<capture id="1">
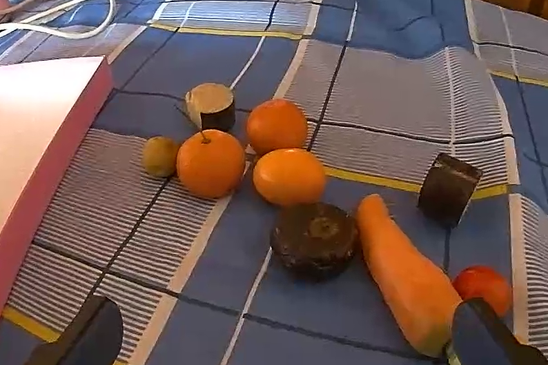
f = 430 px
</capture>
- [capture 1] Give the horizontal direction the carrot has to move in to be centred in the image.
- left
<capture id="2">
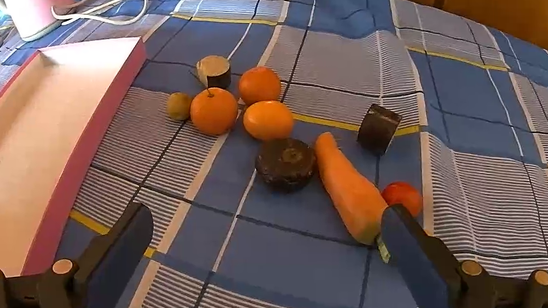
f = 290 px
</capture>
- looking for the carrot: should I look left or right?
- right
